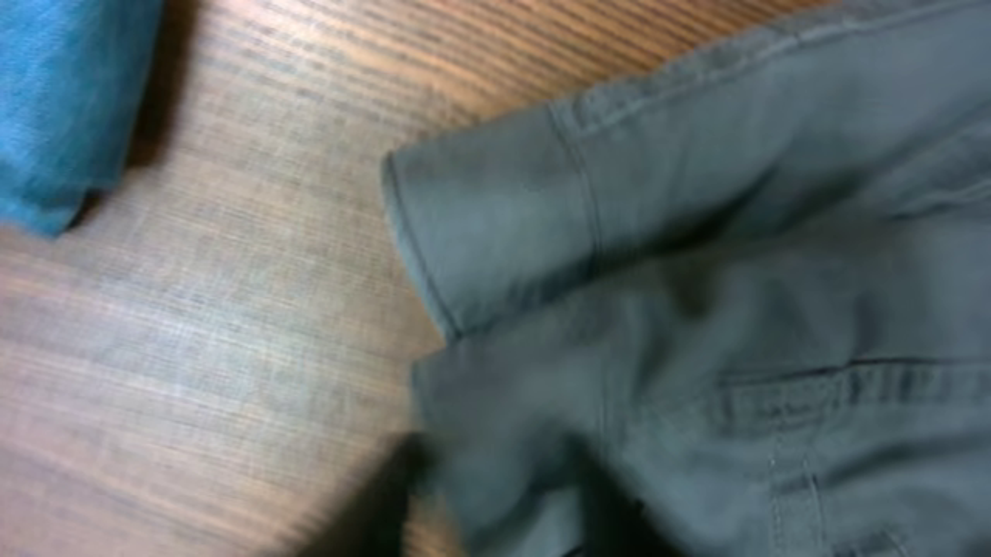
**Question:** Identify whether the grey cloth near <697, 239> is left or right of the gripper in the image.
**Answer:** Right.

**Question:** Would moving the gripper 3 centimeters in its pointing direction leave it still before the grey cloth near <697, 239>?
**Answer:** Yes.

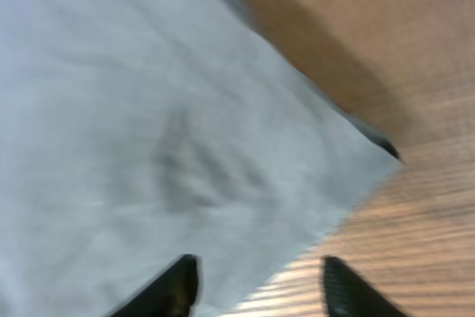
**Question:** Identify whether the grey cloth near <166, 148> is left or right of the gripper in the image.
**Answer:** Left.

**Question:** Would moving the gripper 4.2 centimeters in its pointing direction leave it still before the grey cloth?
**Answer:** Yes.

